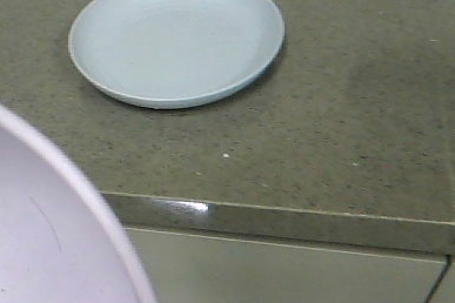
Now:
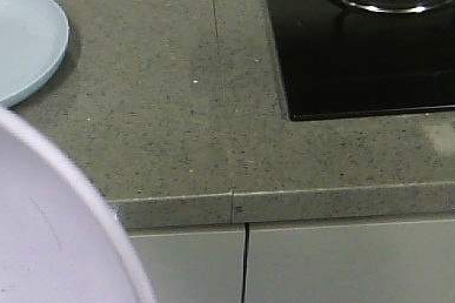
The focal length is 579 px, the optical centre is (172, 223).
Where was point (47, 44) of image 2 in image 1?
[254, 39]
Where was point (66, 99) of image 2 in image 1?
[272, 98]
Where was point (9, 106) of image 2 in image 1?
[218, 99]
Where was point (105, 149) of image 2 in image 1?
[313, 156]
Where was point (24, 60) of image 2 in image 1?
[229, 53]
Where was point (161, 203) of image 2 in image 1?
[373, 222]
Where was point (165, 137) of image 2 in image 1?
[379, 153]
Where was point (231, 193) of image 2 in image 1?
[454, 223]
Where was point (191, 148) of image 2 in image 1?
[408, 168]
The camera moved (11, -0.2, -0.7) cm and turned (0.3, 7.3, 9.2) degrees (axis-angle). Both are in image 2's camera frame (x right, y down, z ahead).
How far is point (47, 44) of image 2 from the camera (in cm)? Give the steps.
Match in image 1: (254, 39)
Lens distortion: small
Corrected for the turn = (254, 39) rotated by (-0.3, -7.3, -9.2) degrees = (150, 39)
Disparity in x = 150 - 47 = 103 px
Pixels from centre = 150 - 172 = -22 px
Depth = (focal length · move right - pixels from centre · move ahead) / disparity = (579 · 11 - (-22) · (-0.7)) / 103 = (6369 - 15.4) / 103 = 6353.6 / 103 = 61.7 cm
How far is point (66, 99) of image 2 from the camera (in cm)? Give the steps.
Match in image 1: (272, 98)
Lens distortion: small
Corrected for the turn = (272, 98) rotated by (-0.3, -7.3, -9.2) degrees = (177, 94)
Disparity in x = 177 - 66 = 111 px
Pixels from centre = 177 - 172 = 5 px
Depth = (focal length · move right - pixels from centre · move ahead) / disparity = (579 · 11 - 5 · (-0.7)) / 111 = (6369 - (-3.5)) / 111 = 6372.5 / 111 = 57.4 cm
